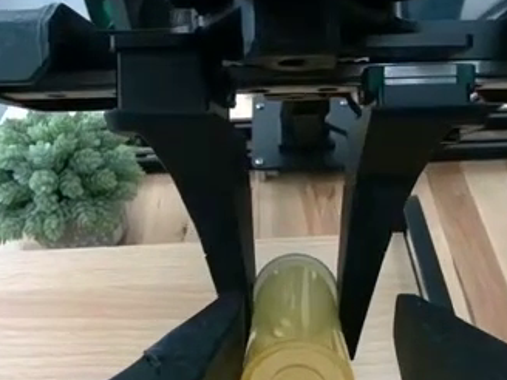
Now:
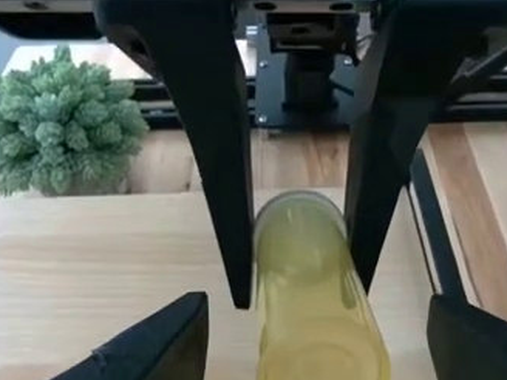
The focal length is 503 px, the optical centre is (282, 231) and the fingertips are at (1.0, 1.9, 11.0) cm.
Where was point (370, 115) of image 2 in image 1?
[354, 190]
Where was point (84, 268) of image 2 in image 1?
[78, 324]
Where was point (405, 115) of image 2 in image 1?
[383, 199]
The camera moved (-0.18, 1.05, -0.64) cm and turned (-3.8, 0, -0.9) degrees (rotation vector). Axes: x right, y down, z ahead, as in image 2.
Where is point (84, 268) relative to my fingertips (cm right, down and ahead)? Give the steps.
Match in image 1: (78, 324)
Lens distortion: small
With the camera's turn undone = (78, 324) rotated by (3.8, 0, 0.9) degrees = (79, 287)
Disparity in y = 287 − 268 = 19 px
Pixels from centre = 287 − 231 = 56 px
Depth = (focal length × move down − pixels from centre × move ahead) ÷ disparity = (503 × 1.05 − 56 × (-0.64)) ÷ 19 = (528.15 − (-35.84)) ÷ 19 = 563.99 ÷ 19 = 29.7 cm
Right of the camera = (x − centre x) × depth ÷ focal length = (84 − 282) × 29.7 ÷ 503 = -11.7 cm
Down from the camera = (y − centre y) × depth ÷ focal length = (268 − 231) × 29.7 ÷ 503 = 2.2 cm
From the fingertips = (right, down, depth) − fingertips = (-11.7, 2.2, 29.7) − (1.0, 1.9, 11.0) = (-12.7, 0.3, 18.7) cm
Between the fingers? no
